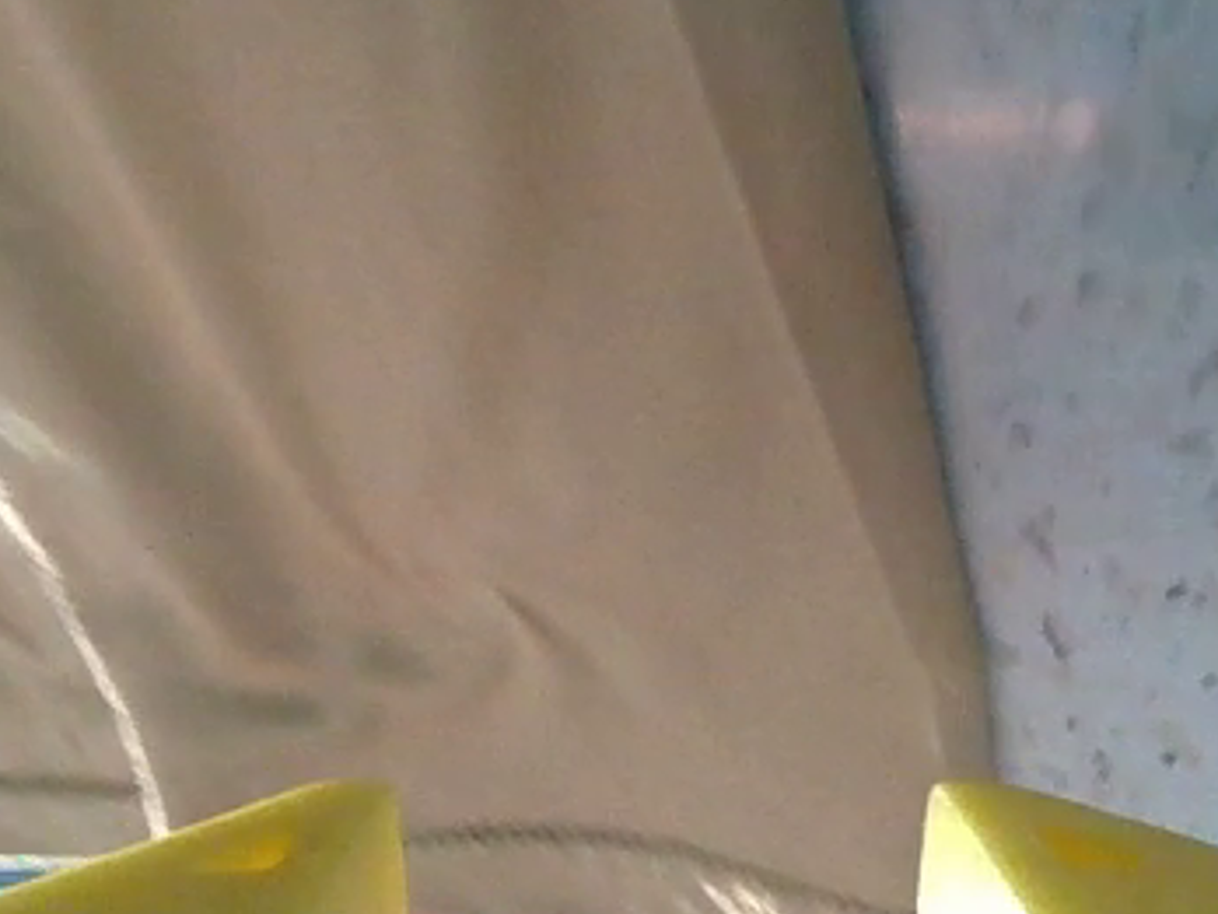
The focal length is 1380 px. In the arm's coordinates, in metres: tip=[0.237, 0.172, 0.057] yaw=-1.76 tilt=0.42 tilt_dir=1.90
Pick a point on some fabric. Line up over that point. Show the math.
Fabric: at (194, 131)
Spot straight below the gripper: (845, 392)
Offset right in the image ≈ -0.070 m
Offset up in the image ≈ 0.016 m
Image right, in the arm's axes = (cos(yaw), sin(yaw)) = (cos(-1.76), sin(-1.76)) = (-0.188, -0.982)
Image up, in the arm's axes = (-sin(yaw), cos(yaw)) = (0.982, -0.188)
Move = offset right × image right + offset up × image up = -0.070 × (-0.188, -0.982) + 0.016 × (0.982, -0.188) = (0.029, 0.066) m
New position = tip + move = (0.237, 0.172) + (0.029, 0.066) = (0.266, 0.238) m
Length of the move = √(0.029² + 0.066²) = 0.072 m
Lined up before moving (within 0.02 m)? 0.072 ≥ 0.02, so no
